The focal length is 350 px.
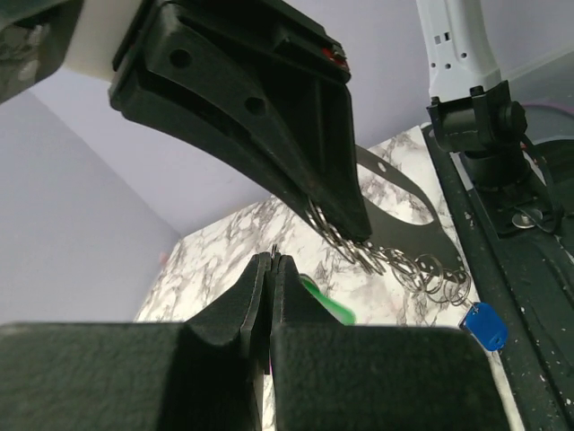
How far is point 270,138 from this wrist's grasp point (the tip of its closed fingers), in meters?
0.054

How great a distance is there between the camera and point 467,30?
0.355 m

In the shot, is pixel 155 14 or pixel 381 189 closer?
pixel 155 14

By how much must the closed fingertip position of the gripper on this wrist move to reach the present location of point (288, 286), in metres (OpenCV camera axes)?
(0.006, 0.001, -0.044)

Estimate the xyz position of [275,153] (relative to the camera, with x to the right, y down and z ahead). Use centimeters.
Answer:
(-0.6, -2.9, 15.4)

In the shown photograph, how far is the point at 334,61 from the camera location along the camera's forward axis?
17.4 cm

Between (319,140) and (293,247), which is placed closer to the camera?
(319,140)

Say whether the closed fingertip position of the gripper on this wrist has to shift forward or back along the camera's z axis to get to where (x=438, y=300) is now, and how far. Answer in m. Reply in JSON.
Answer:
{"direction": "forward", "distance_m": 0.251}

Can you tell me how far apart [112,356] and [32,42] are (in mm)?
129

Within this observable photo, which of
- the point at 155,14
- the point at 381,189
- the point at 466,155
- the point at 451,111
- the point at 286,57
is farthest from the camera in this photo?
the point at 381,189

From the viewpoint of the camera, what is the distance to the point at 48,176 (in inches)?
30.14

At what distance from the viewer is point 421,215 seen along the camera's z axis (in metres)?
0.518

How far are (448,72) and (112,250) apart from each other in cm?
79.1

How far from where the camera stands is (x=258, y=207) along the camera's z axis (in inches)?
33.88

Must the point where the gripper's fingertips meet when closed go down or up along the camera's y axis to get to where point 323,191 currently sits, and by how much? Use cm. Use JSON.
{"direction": "up", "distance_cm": 3.2}

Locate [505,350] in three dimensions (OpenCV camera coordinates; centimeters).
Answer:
(20.1, 12.2, 32.5)

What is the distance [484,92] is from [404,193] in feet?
0.758

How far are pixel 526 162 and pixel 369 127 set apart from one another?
0.371 m

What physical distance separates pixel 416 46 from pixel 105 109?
2.273 ft

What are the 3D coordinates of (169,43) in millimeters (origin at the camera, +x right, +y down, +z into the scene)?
(-42, -61, 120)

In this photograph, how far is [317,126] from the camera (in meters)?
0.167

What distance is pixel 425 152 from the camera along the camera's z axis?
0.628 meters

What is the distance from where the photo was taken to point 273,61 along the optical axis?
5.89 inches

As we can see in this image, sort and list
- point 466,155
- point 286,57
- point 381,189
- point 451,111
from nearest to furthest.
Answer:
point 286,57, point 451,111, point 466,155, point 381,189

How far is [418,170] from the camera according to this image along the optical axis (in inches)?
23.72

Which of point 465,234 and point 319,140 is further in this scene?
point 465,234

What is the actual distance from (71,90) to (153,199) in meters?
0.323
